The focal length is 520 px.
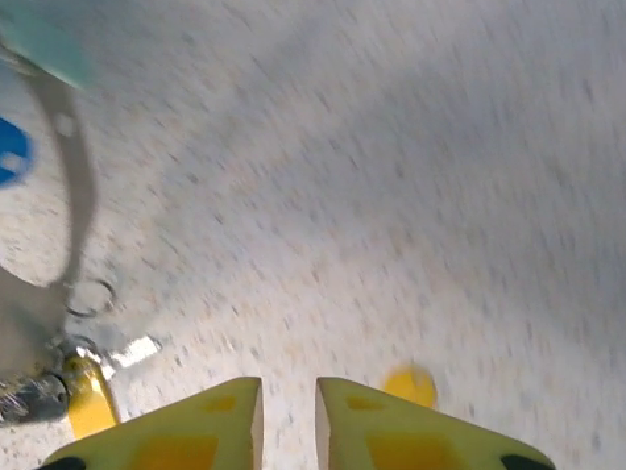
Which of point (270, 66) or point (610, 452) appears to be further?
point (270, 66)

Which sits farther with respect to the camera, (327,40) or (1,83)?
(1,83)

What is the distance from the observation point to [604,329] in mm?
213

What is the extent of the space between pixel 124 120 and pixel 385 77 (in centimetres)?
13.3

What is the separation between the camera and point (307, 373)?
0.23 meters

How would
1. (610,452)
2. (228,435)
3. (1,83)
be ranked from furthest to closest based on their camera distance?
1. (1,83)
2. (610,452)
3. (228,435)

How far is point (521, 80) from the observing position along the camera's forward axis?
0.23 m

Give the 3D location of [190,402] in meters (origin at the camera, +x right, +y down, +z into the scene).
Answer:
(-0.019, 0.026, 0.080)

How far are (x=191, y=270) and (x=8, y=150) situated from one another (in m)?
0.10

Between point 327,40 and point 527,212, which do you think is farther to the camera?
point 327,40

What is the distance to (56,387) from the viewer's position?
236mm

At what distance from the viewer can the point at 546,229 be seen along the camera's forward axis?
0.22 m

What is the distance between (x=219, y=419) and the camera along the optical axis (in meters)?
0.07

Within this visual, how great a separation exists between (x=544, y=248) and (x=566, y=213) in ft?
0.06

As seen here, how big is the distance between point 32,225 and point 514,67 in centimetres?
24.7

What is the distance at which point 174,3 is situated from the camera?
10.32 inches

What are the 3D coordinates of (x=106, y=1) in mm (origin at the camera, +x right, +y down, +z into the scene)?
(-113, -128, 269)

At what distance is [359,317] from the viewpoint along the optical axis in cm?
22.8

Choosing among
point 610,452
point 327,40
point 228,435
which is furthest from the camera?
point 327,40

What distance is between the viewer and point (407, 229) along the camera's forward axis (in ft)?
0.75

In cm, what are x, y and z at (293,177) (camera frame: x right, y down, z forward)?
(-0.9, -2.7, 24.1)

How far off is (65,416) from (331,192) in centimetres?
16.5

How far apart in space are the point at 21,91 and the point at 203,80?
107mm
